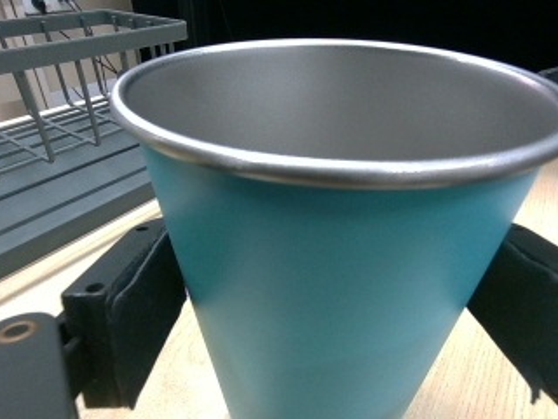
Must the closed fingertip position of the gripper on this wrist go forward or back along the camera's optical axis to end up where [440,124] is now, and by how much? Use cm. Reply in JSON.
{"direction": "back", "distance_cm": 2.2}

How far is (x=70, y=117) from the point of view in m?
0.273

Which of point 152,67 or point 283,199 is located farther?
point 152,67

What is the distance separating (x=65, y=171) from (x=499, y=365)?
0.256m

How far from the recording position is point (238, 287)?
6.1 centimetres

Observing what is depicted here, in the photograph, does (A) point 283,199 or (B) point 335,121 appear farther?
(B) point 335,121

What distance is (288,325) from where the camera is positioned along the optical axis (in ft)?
0.202

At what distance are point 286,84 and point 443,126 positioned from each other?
42 millimetres

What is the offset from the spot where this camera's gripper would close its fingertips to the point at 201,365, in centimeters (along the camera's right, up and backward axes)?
(-4.5, -5.6, -4.2)

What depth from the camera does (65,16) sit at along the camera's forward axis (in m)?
0.265

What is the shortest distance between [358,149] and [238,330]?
0.062 m

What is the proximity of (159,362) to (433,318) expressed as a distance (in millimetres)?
127

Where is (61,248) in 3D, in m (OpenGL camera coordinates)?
(-0.121, -0.022, -0.216)

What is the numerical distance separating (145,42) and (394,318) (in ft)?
0.736

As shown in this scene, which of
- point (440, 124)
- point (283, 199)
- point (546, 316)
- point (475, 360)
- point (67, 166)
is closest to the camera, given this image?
point (283, 199)

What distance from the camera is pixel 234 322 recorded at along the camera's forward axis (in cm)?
6.8

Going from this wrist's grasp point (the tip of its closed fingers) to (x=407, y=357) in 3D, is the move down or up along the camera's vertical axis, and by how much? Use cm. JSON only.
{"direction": "down", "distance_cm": 1.9}

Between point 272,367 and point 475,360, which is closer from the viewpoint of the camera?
point 272,367

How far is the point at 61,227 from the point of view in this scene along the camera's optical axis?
0.701 ft

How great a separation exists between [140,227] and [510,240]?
0.085 metres

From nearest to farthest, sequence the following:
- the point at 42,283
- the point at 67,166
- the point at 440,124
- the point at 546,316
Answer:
the point at 546,316 < the point at 440,124 < the point at 42,283 < the point at 67,166

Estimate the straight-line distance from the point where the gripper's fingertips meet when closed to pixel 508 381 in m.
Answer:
0.106

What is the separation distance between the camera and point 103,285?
0.226 ft

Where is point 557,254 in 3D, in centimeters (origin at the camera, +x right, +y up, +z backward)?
(5.6, -0.9, -7.4)

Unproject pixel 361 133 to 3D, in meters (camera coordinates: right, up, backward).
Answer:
(0.023, 0.021, -0.106)

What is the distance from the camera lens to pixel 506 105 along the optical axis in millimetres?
77

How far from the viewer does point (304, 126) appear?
0.353ft
